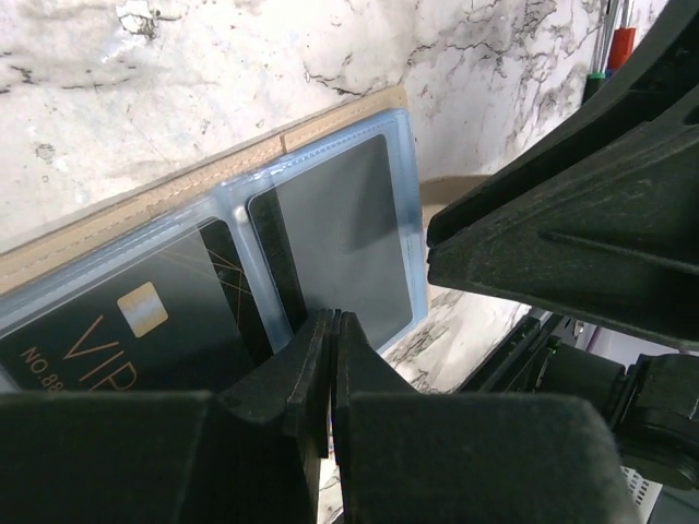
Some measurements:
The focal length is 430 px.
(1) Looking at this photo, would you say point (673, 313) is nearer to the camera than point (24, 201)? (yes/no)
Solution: no
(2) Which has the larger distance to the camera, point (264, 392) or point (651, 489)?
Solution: point (651, 489)
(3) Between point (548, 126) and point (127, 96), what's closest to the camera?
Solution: point (127, 96)
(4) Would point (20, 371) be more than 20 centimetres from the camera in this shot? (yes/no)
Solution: no
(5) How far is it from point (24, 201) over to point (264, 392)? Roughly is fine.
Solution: 6 centimetres
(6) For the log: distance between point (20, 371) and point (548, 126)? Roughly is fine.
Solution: 29 centimetres
